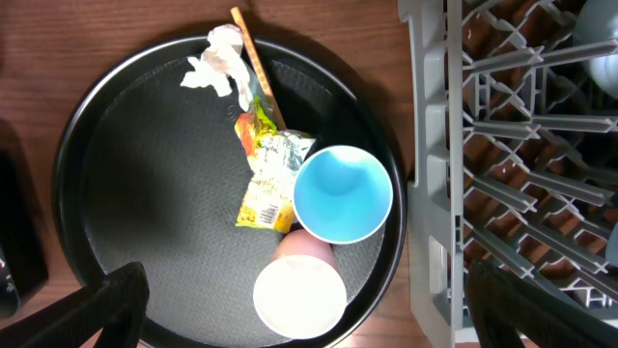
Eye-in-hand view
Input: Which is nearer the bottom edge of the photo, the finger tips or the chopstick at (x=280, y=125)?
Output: The finger tips are nearer the bottom of the photo than the chopstick at (x=280, y=125).
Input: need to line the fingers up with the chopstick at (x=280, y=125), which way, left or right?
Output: Hmm, left.
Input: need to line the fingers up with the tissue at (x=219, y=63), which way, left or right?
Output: Hmm, left.
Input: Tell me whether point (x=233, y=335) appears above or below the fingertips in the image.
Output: Point (x=233, y=335) appears below the fingertips in the image.
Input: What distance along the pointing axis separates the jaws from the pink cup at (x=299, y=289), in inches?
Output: I'd say 4.8 inches.
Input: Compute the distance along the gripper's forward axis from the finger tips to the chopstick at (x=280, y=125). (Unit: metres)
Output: The chopstick at (x=280, y=125): 0.212 metres.
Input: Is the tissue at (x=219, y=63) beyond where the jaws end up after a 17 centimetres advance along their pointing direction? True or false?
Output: True
